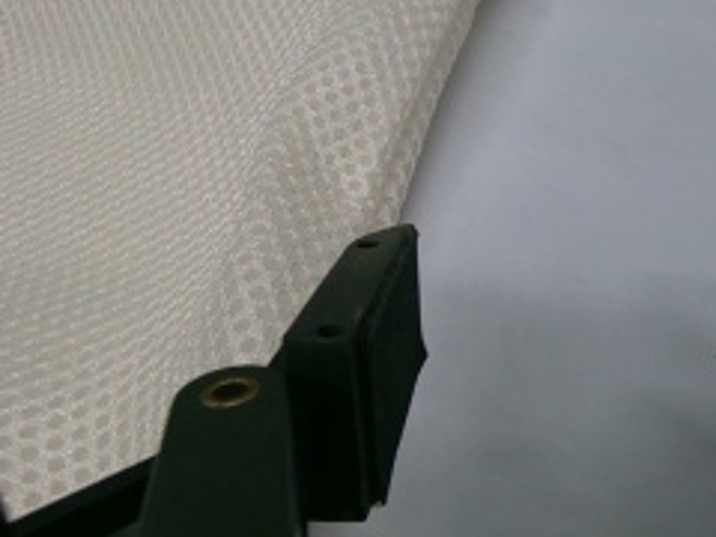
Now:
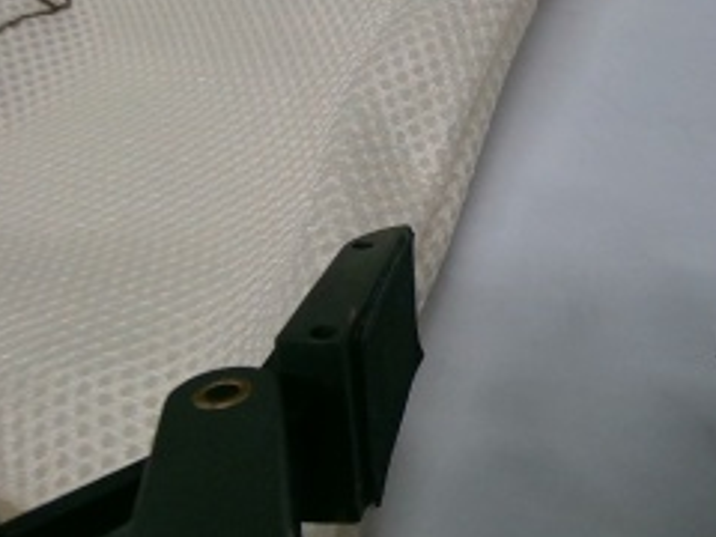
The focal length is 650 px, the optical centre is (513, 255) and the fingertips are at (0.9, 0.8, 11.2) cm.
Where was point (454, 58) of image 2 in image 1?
[386, 78]
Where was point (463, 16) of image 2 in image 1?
[396, 35]
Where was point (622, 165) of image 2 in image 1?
[562, 185]
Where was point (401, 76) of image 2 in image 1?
[330, 95]
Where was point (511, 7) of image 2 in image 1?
[445, 27]
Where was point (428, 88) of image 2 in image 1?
[358, 108]
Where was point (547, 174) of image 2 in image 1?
[483, 196]
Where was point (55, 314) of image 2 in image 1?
out of view
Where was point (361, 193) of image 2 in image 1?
[287, 217]
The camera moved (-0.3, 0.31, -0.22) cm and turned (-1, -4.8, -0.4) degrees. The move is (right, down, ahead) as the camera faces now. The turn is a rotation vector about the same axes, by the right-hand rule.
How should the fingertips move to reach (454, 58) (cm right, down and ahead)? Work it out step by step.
Same point in image 1: (386, 78)
Lens distortion: small, but the parallax is too slight for a reliable depth
Estimated depth ≈ 16.8 cm
Right of the camera = (x - centre x) * depth / focal length = (454 - 513) * 16.8 / 650 = -1.5 cm
Down from the camera = (y - centre y) * depth / focal length = (58 - 255) * 16.8 / 650 = -5.1 cm
From the fingertips = (right, down, depth) - fingertips = (-1.5, -5.1, 16.8) - (0.9, 0.8, 11.2) = (-2.4, -5.9, 5.6) cm
If I closed now, would that point be between the fingertips? no
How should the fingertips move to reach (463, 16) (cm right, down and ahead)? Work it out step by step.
Same point in image 1: (396, 35)
Lens distortion: small, but the parallax is too slight for a reliable depth
Estimated depth ≈ 17.3 cm
Right of the camera = (x - centre x) * depth / focal length = (463 - 513) * 17.3 / 650 = -1.3 cm
Down from the camera = (y - centre y) * depth / focal length = (16 - 255) * 17.3 / 650 = -6.4 cm
From the fingertips = (right, down, depth) - fingertips = (-1.3, -6.4, 17.3) - (0.9, 0.8, 11.2) = (-2.2, -7.2, 6.1) cm
If I closed now, would that point be between the fingertips? no
